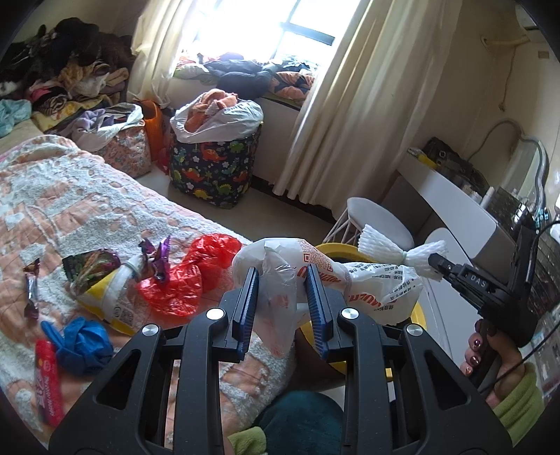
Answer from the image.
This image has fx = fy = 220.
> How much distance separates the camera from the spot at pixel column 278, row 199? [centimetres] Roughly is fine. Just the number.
154
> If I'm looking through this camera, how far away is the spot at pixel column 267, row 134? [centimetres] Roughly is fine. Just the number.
132
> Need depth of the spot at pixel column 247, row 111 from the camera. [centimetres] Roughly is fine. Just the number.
100
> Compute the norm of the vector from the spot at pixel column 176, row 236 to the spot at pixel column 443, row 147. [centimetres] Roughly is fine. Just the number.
143
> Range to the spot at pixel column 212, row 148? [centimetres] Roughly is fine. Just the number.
99
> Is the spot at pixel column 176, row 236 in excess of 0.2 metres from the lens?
Yes
